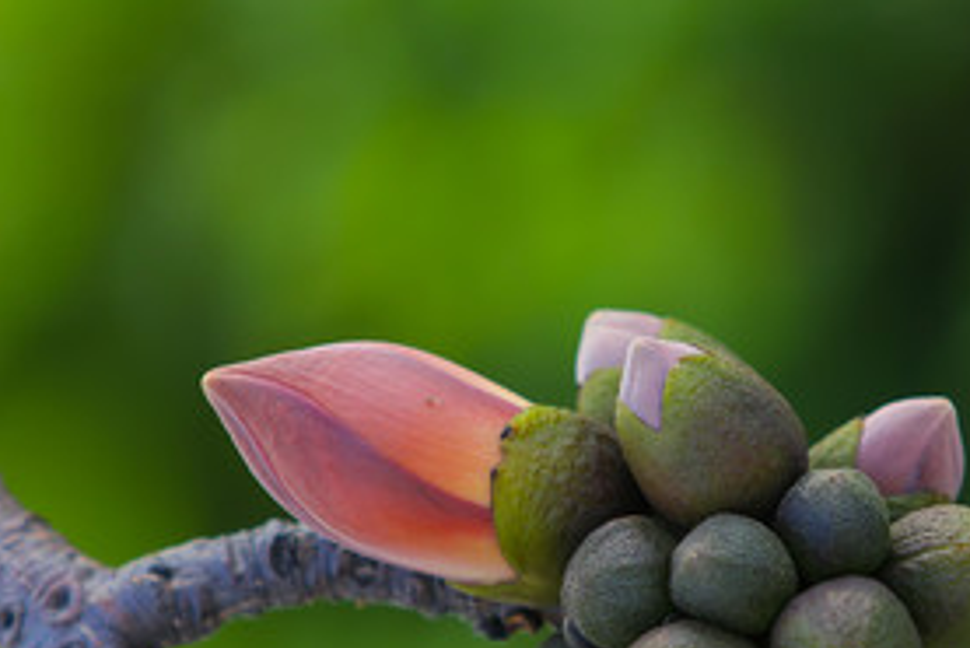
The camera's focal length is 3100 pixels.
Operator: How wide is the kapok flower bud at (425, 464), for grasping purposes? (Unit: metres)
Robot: approx. 0.027 meters
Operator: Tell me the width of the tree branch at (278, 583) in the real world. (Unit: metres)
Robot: approx. 0.012 meters
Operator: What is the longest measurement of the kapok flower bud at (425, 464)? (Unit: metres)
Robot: approx. 0.060 meters
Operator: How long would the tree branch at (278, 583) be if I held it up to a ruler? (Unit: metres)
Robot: approx. 0.064 meters
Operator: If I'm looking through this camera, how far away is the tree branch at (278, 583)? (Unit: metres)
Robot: approx. 0.450 meters
